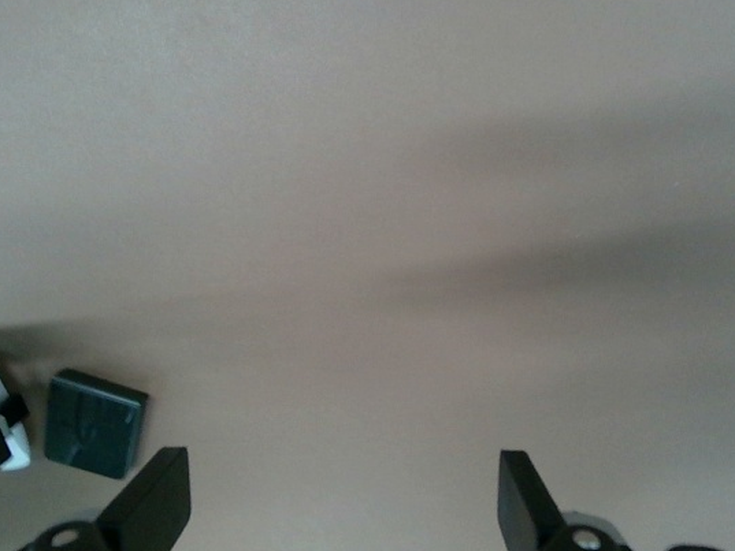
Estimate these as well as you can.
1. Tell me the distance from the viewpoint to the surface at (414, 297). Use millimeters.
About 385 millimeters.
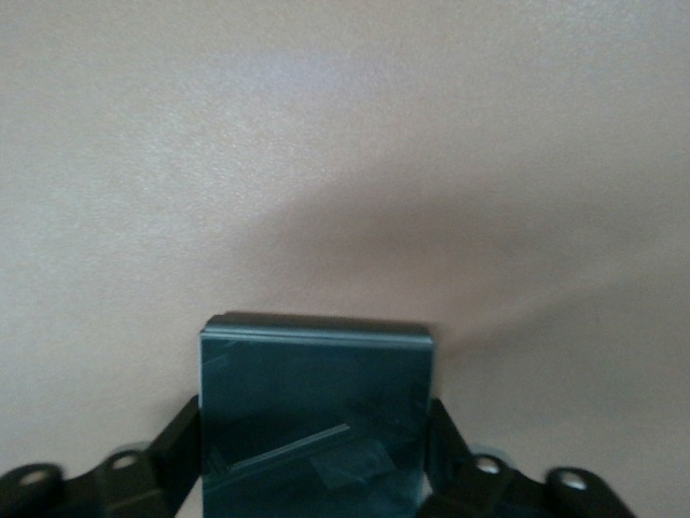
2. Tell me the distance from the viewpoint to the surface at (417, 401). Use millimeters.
About 130 millimeters.
